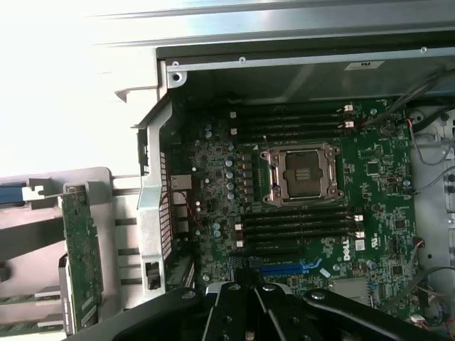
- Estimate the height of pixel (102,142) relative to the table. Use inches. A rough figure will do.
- About 0 inches
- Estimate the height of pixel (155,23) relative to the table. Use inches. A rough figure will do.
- About 7 inches
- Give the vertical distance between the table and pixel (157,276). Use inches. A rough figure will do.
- About 6 inches
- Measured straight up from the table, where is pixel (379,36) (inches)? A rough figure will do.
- About 6 inches
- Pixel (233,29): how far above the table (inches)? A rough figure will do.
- About 7 inches
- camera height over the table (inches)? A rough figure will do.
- About 14 inches
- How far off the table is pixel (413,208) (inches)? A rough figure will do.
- About 0 inches
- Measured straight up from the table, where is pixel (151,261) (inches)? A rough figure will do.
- About 6 inches
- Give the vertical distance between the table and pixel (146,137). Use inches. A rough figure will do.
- About 6 inches
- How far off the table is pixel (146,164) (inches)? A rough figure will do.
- About 6 inches
